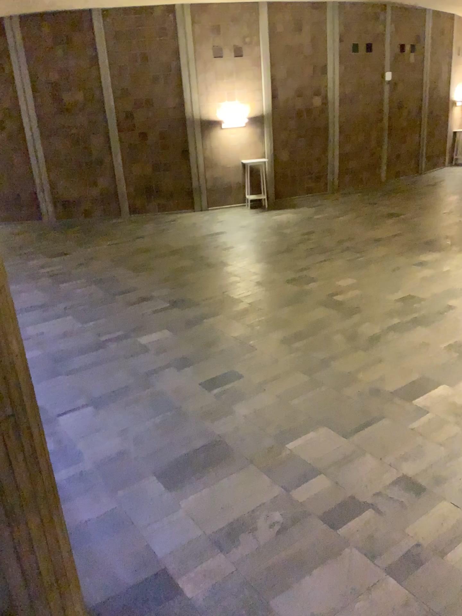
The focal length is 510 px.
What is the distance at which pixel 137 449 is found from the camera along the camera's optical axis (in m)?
3.83

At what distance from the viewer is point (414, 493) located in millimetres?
3195

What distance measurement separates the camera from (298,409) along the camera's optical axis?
164 inches

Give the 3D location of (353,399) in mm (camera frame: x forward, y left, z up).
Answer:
(4262, -1031, -818)

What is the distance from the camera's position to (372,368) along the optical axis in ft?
15.5

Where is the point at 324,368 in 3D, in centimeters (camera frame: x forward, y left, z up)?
(477, -88, -62)

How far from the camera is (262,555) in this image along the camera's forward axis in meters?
2.83

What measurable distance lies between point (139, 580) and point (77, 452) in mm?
1349

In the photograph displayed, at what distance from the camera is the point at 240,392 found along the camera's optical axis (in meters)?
4.47

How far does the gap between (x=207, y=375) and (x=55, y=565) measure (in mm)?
2714

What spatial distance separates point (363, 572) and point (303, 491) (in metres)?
0.69

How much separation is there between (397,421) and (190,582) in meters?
2.03

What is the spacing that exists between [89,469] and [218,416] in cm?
109

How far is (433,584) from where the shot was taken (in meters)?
2.59

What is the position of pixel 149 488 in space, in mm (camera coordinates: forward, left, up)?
(3416, 539, -1250)

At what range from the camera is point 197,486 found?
3414 millimetres

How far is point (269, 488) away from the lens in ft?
11.0
